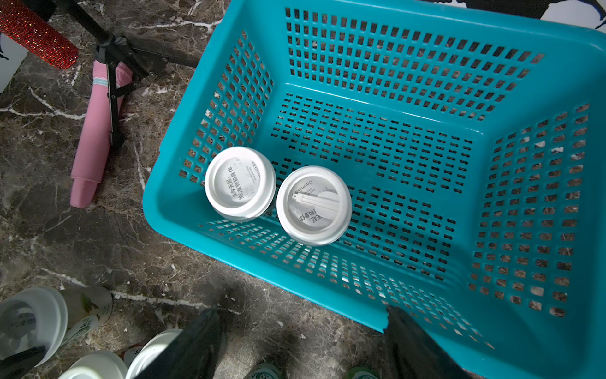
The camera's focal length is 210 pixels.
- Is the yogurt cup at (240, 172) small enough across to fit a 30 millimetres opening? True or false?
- False.
